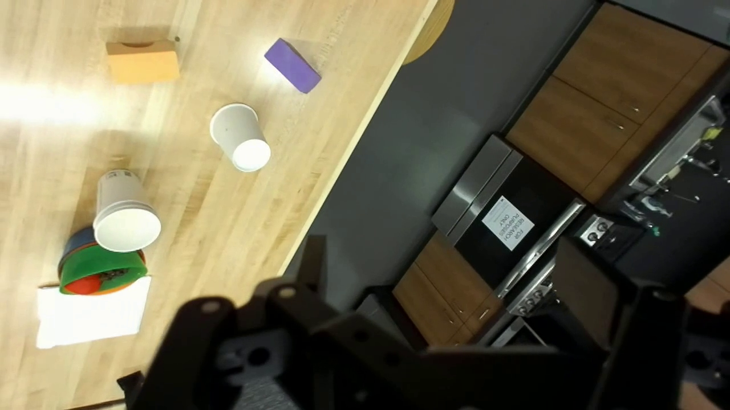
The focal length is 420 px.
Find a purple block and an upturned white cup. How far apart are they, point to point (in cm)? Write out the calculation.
Purple block: pixel (291, 66), depth ≈ 63.2 cm
Upturned white cup: pixel (233, 127), depth ≈ 62.0 cm
Offset in the image plane ≈ 12.7 cm
Depth offset = 63.2 - 62.0 = 1.2 cm
Total distance = √(offset in the image plane² + depth offset²) = √(12.7² + 1.2²) = 12.8 cm
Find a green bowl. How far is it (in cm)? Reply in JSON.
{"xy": [93, 265], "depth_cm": 62.9}
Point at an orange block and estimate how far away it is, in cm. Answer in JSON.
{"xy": [142, 62], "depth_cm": 51.4}
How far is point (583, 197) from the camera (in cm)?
217.8
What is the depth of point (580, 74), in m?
2.34
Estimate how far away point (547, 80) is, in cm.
251.9
